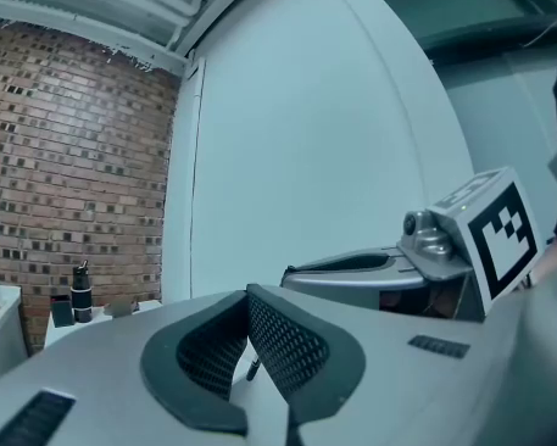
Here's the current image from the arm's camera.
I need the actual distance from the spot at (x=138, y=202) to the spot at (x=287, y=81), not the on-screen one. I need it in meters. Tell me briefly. roughly 1.033 metres
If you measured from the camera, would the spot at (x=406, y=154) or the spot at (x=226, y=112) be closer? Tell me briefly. The spot at (x=406, y=154) sits closer.
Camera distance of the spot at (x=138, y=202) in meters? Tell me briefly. Around 0.903 metres.
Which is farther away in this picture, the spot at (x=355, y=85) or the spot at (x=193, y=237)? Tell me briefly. the spot at (x=193, y=237)
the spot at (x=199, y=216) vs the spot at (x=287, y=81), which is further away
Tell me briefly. The spot at (x=199, y=216), it's more distant.
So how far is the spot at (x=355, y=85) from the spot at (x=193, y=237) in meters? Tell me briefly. The distance is about 0.842 metres.
